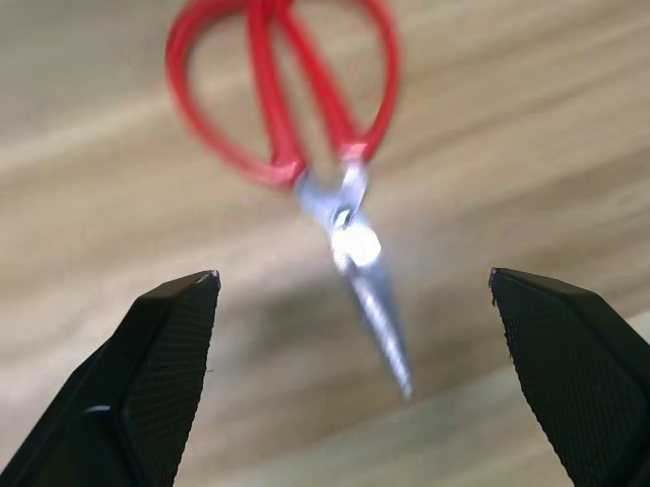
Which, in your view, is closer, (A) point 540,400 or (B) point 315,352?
(A) point 540,400

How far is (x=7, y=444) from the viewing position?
145mm

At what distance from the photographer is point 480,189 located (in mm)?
158

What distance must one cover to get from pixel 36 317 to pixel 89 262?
2.9 cm

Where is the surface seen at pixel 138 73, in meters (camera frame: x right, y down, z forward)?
(-0.078, -0.072, 0.166)

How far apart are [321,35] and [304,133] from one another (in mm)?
45

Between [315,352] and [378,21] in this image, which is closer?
[315,352]

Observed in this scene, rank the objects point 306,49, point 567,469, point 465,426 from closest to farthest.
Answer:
point 567,469, point 465,426, point 306,49

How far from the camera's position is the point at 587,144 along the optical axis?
160 millimetres

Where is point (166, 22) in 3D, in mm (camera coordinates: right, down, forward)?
(-68, -96, 169)

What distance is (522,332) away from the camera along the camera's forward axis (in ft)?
0.293

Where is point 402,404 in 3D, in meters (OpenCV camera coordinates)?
(0.028, 0.058, 0.145)

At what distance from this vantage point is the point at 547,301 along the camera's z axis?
0.259 feet

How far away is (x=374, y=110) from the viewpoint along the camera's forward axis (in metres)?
0.163

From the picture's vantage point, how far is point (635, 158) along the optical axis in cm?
15.9

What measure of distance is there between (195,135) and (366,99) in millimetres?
71

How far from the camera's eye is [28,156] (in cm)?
16.1

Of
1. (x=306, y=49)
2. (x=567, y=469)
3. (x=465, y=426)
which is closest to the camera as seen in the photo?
(x=567, y=469)

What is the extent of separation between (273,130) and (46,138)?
95 mm

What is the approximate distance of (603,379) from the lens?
6.4 centimetres

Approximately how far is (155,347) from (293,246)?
0.300ft

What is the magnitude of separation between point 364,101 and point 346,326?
0.091 meters

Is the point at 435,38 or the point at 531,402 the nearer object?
the point at 531,402
